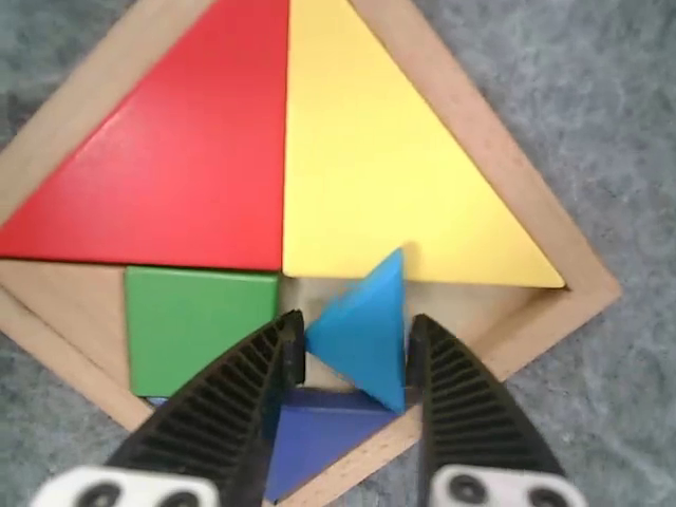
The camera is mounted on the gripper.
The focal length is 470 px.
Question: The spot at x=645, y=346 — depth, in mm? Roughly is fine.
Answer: Approximately 136 millimeters.

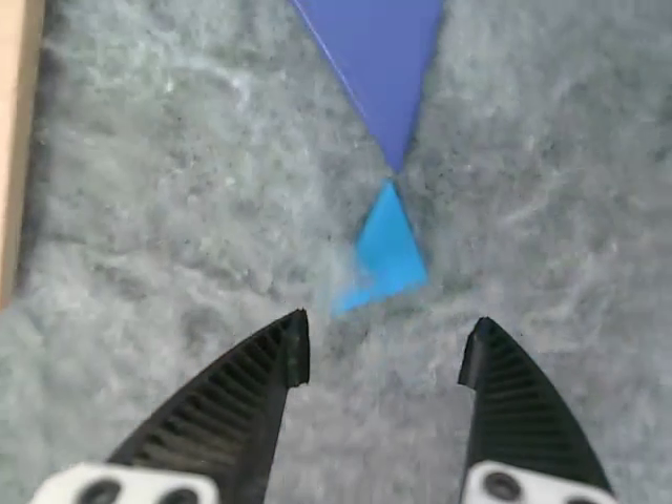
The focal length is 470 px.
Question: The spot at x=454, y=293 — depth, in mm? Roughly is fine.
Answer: Approximately 162 millimeters.

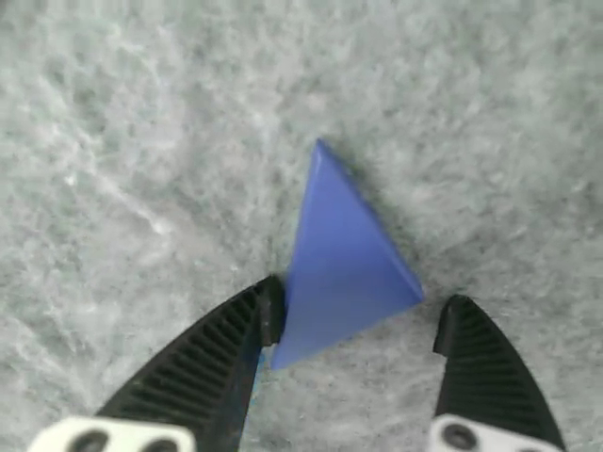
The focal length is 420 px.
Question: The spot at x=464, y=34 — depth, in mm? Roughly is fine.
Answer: Approximately 80 millimeters.

